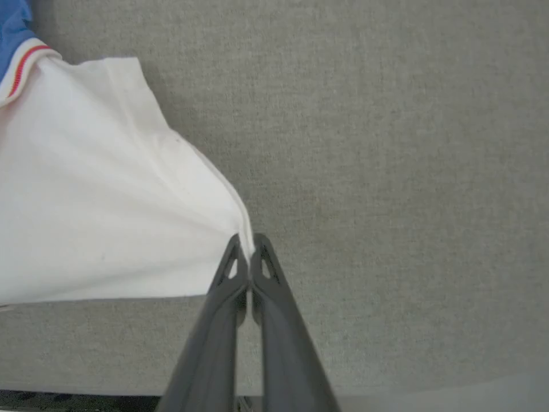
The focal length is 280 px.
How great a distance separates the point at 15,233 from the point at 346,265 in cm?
17.2

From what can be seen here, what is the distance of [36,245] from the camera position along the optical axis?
12.5cm

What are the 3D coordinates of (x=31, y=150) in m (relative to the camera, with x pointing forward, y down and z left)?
(0.132, -0.029, 0.124)

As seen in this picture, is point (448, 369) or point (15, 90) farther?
point (448, 369)

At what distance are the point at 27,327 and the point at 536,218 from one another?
306 millimetres

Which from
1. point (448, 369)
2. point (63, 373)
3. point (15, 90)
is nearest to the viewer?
point (15, 90)

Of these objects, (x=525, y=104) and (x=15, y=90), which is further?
(x=525, y=104)

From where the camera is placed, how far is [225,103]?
15.7cm

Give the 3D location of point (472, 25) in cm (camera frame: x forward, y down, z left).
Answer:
(17.4, -10.9, -11.9)

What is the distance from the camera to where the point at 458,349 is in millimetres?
170

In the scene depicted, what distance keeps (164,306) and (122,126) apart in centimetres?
10.0

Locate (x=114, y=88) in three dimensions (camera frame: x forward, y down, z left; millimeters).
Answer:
(138, -61, 83)

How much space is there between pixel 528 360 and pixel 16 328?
306mm

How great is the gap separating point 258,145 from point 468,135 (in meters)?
0.122

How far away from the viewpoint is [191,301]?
0.515 ft

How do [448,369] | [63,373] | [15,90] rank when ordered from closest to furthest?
[15,90]
[63,373]
[448,369]

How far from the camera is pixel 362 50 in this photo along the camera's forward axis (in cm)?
16.6

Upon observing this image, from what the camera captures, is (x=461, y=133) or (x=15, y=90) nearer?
(x=15, y=90)

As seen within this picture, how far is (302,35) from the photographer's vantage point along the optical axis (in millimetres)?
164

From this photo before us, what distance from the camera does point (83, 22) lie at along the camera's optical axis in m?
0.153

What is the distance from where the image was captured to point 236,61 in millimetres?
159

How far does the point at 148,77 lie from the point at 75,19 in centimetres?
5.9

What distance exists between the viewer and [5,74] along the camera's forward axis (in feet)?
0.447
